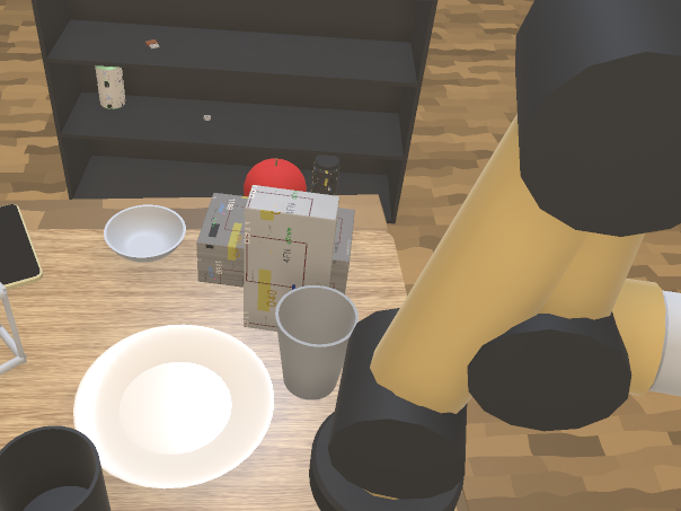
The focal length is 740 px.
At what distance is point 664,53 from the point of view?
12.88 inches

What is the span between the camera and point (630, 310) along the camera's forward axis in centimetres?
49.9

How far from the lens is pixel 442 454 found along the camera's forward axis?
0.544 meters

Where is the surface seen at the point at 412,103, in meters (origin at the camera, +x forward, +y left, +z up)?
(1.786, -0.171, 0.365)

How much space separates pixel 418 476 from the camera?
1.864ft

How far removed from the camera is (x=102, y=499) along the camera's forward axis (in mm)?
569

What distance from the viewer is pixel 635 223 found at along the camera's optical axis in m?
0.387

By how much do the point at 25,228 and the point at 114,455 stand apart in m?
0.349

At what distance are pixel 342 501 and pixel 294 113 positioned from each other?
1477 millimetres

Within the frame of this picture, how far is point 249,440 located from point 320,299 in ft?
0.495

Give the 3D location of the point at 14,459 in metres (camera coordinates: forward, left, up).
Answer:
(0.575, 0.261, -0.163)

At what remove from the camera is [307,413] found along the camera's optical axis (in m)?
0.724

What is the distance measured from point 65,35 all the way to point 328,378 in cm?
139.5

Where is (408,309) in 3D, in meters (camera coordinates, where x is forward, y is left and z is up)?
(0.519, -0.047, -0.038)

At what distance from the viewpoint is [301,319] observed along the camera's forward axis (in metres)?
0.739

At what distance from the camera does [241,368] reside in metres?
0.742
